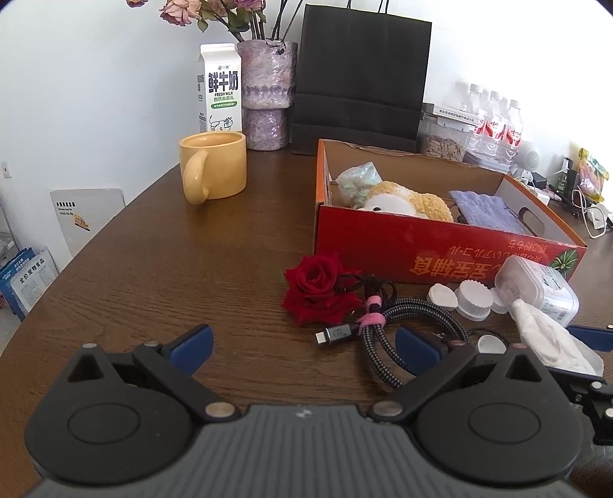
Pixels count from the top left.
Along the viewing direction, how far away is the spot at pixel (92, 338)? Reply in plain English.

From the lens, the spot at pixel (92, 338) is about 17.5 cm away.

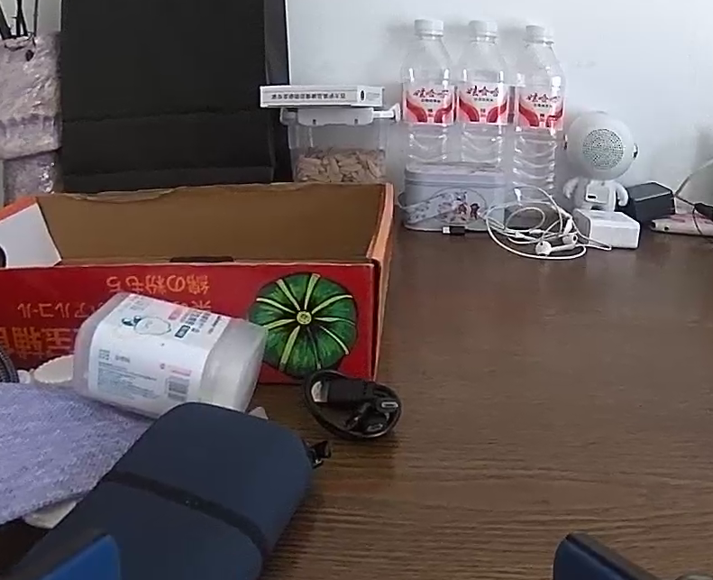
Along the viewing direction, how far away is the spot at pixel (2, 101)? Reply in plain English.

From the lens, the spot at pixel (2, 101) is about 69.4 cm away.

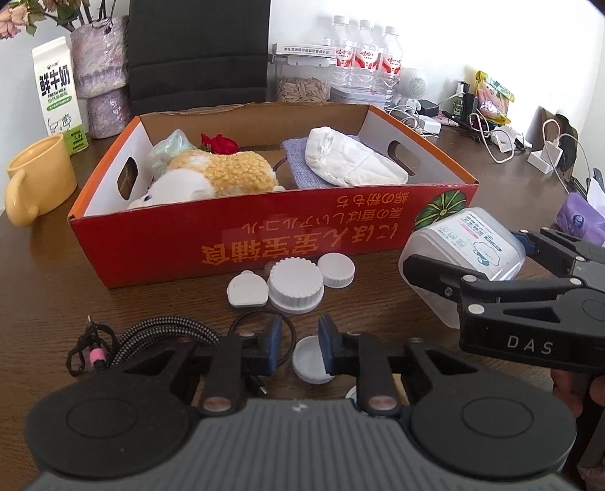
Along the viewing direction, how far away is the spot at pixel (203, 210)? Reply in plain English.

From the lens, the spot at pixel (203, 210) is about 15.9 cm away.

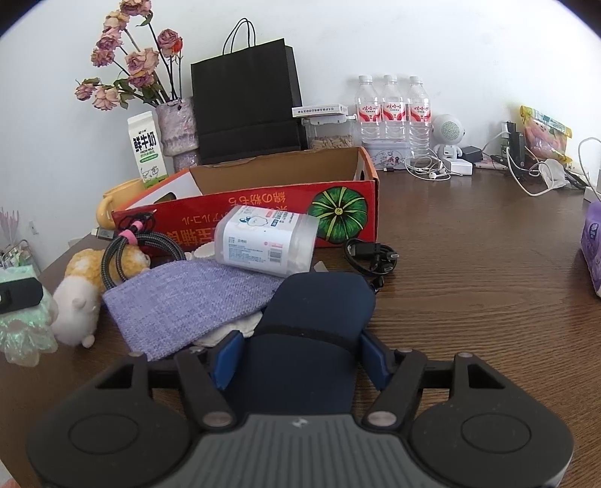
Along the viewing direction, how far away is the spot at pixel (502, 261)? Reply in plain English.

From the lens, the spot at pixel (502, 261) is about 22.9 cm away.

